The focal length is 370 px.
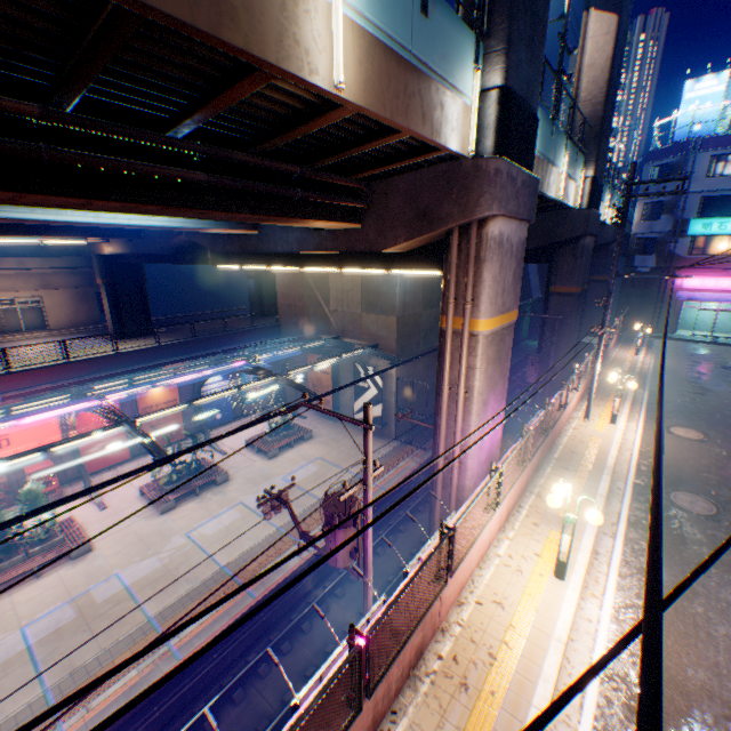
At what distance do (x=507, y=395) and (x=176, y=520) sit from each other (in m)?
30.4

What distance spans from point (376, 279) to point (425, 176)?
47.1 feet

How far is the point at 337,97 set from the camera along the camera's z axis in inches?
230

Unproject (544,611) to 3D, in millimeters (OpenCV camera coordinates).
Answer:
(3616, 4980, 7395)

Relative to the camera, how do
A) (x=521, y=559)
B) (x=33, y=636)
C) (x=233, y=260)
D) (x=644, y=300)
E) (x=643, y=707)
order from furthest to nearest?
(x=644, y=300) → (x=233, y=260) → (x=33, y=636) → (x=521, y=559) → (x=643, y=707)

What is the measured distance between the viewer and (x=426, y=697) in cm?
597

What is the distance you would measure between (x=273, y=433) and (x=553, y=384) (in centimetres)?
1859

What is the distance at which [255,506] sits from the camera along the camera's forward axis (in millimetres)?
19672

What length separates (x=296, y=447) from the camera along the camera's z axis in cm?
2575

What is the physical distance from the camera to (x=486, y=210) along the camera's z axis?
9438 millimetres

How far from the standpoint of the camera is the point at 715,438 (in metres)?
14.8

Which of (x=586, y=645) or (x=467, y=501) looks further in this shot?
(x=467, y=501)

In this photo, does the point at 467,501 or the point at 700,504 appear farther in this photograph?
the point at 700,504

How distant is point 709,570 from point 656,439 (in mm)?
10204

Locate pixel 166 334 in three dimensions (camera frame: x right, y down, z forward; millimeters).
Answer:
(-17842, -2812, 32719)

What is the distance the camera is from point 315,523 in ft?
60.4

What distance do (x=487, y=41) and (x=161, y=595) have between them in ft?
69.2

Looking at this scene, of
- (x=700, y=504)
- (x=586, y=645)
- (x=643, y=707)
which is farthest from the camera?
(x=700, y=504)

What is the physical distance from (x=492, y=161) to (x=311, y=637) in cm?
1728

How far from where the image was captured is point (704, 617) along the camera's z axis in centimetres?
749

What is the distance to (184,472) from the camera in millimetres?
21219

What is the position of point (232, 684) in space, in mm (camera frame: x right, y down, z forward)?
(-4528, 10863, 12438)

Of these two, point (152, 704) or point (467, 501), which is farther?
point (152, 704)
